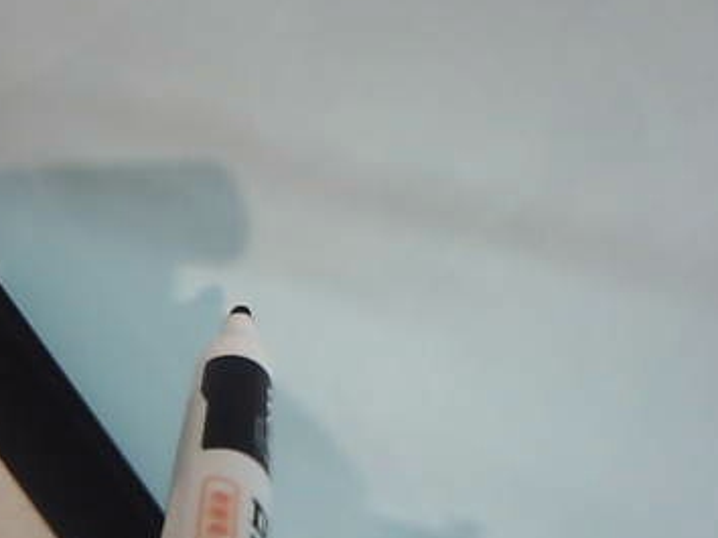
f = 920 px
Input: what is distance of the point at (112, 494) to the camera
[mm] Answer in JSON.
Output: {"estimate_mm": 318}
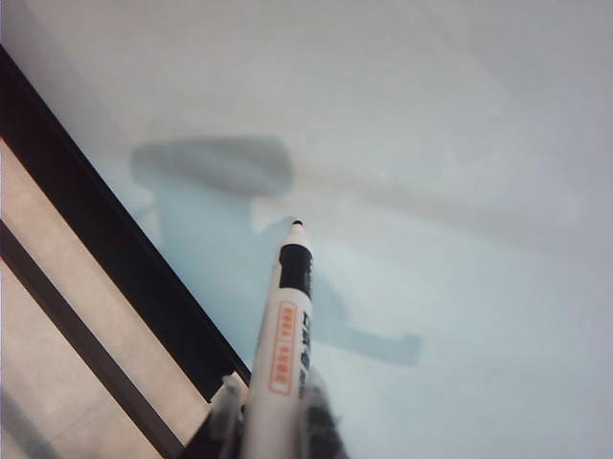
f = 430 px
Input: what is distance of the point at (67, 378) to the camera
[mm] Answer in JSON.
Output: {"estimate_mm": 820}
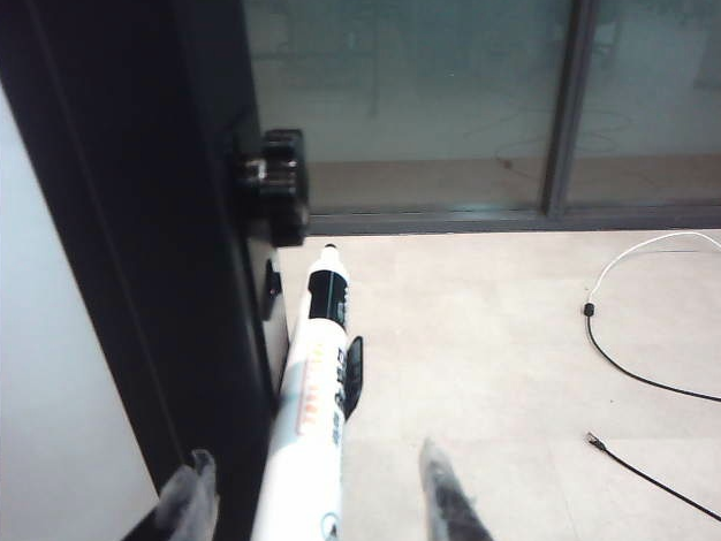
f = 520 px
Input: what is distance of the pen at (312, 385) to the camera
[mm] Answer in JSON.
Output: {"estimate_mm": 116}
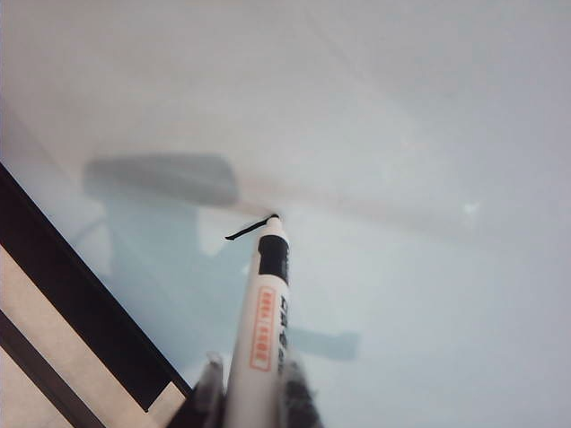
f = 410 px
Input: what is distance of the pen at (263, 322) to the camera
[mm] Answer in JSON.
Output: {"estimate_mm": 116}
